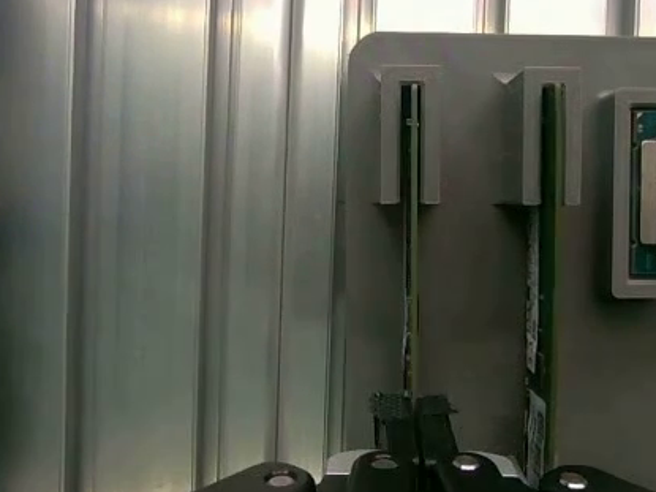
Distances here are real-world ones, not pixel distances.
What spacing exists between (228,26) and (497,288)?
112 mm

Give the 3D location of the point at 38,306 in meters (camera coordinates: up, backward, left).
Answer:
(-0.018, -0.195, 0.086)

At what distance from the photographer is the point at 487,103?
0.17 metres

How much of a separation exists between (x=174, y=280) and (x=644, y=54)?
0.509 feet

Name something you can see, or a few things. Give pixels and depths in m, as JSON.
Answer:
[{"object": "grey holder", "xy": [476, 306], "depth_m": 0.179}, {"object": "ram", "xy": [411, 228], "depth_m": 0.158}]

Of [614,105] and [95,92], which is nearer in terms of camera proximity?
[614,105]

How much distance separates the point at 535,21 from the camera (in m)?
0.18

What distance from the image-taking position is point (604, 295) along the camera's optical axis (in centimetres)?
17.6

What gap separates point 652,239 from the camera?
0.16 meters

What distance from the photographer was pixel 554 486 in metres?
0.10

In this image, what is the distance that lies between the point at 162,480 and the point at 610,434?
13.6 centimetres

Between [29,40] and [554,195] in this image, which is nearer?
[554,195]

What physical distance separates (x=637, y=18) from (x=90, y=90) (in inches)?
6.56

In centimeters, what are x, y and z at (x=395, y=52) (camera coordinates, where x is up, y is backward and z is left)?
(5.6, -17.7, -2.0)

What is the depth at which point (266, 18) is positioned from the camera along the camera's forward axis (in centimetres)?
18.6

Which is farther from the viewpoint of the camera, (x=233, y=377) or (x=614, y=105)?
(x=233, y=377)

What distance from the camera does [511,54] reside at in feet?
0.57

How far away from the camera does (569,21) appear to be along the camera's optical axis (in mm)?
178
